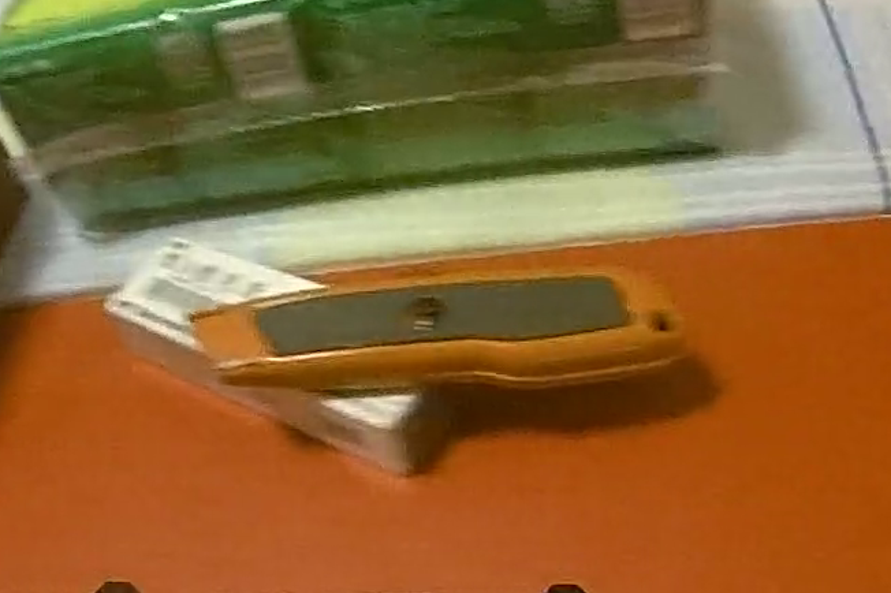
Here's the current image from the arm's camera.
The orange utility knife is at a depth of 27.9cm.
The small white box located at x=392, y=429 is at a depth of 29.6cm.
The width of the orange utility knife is 3.4cm.
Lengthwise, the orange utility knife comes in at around 14.3cm.
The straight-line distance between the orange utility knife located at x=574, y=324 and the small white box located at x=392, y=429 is 6.0cm.
